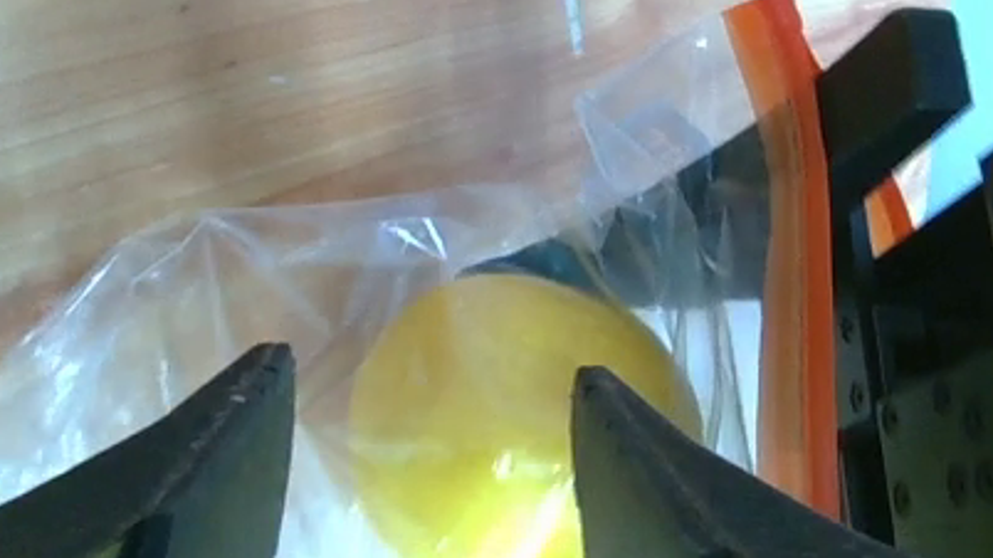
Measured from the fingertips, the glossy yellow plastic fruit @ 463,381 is four centimetres away.
